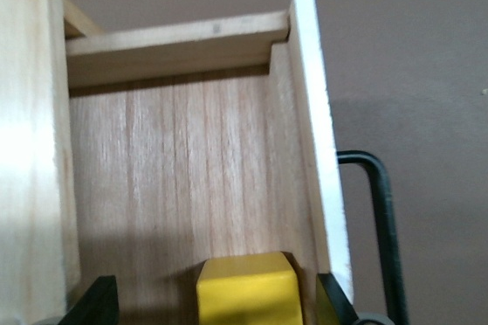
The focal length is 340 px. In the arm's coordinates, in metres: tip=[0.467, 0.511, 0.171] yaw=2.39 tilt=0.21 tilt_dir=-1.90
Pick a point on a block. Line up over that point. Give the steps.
Block: pixel (248, 294)
Spot straight below the gripper: (217, 279)
Error right in the picture: about 0.015 m
Error up in the picture: about -0.006 m
Picture right, in the arm's axes = (cos(yaw), sin(yaw)) = (cos(2.39), sin(2.39)) = (-0.731, 0.683)
Picture up, in the arm's axes = (-sin(yaw), cos(yaw)) = (-0.683, -0.731)
Move = error right * picture right + error up * picture up = 0.015 * (-0.731, 0.683) + (-0.006) * (-0.683, -0.731) = (-0.007, 0.015) m
Target = tip + move = (0.467, 0.511) + (-0.007, 0.015) = (0.460, 0.526) m
Distance to move = sqrt((-0.007)^2 + 0.015^2) = 0.017 m
Lined up before the move (within 0.02 m)? 0.017 < 0.02, so yes
